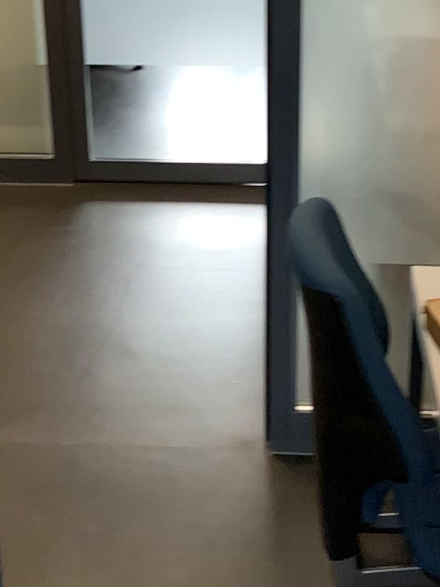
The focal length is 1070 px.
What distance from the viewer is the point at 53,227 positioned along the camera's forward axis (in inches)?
160

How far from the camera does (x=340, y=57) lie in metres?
2.36

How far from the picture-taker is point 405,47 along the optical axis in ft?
7.64

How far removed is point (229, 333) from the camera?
333 centimetres

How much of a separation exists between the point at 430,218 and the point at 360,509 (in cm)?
87

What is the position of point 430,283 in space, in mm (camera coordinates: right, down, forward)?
(353, -17, 1788)

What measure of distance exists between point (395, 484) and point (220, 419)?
4.23ft

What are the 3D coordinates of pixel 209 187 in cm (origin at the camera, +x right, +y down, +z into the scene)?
(-4, -43, 429)

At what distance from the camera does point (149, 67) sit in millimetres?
4300

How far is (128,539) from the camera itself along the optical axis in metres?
2.47

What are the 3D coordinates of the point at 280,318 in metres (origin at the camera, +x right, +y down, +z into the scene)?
(0.15, 0.06, 2.61)

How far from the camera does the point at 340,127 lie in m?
2.45

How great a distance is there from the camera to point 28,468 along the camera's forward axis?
269 cm

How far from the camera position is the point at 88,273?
3700 mm
